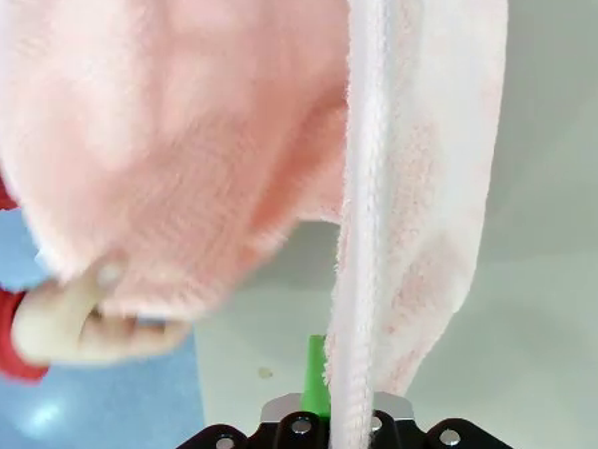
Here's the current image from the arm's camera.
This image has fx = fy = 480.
[request] Let me know the depth of point (549, 40). Tell me briefly.
[reply] Along the camera's viewing axis, point (549, 40) is 41.0 cm out.
[request] the depth at point (220, 404)? Tell me briefly.
[reply] Point (220, 404) sits 64.3 cm from the camera.
[request] What depth would a depth sensor at the camera report for point (478, 279)? Tell me briefly.
[reply] Relative to the camera, point (478, 279) sits at a depth of 48.3 cm.
[request] Hey, which is nearer the camera, point (38, 442) or point (144, 373)? Tell me briefly.
[reply] Between point (38, 442) and point (144, 373), the one closer to the camera is point (144, 373).
[request] Compute the norm of the vector from point (38, 442) to point (478, 279). Tell me briefly.
[reply] Measured point to point, point (38, 442) and point (478, 279) are 283.0 cm apart.
[request] Can you tell how far point (531, 429) is from the camera? Tell me briefly.
[reply] In this image, the depth of point (531, 429) is roughly 49.4 cm.
[request] what depth is point (543, 393) at
Tell me briefly.
[reply] The camera is separated from point (543, 393) by 48.1 cm.
